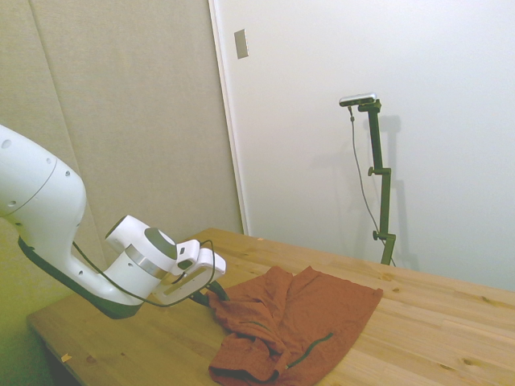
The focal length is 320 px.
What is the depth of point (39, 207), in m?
0.440
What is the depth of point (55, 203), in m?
0.452
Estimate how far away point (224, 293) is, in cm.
81.4
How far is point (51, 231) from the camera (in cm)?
46.7
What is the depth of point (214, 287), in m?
0.785
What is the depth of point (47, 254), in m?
0.484
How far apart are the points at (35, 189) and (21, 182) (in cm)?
1.8
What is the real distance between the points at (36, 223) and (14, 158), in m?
0.098
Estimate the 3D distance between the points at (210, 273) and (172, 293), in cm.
11.9
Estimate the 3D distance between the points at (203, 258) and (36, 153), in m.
0.397
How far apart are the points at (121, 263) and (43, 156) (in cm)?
24.6
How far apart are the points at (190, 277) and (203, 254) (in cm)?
7.4
